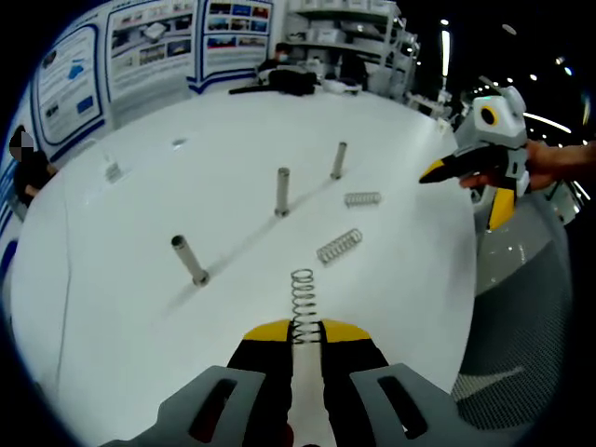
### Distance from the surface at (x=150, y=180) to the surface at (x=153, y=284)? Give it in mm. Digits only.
205

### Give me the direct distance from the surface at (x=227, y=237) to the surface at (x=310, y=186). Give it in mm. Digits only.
135

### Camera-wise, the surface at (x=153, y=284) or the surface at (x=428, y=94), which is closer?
surface at (x=153, y=284)

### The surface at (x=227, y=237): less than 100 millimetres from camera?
no

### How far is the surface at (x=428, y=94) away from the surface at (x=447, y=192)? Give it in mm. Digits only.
5663

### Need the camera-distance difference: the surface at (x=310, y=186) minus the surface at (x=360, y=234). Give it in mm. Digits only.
63

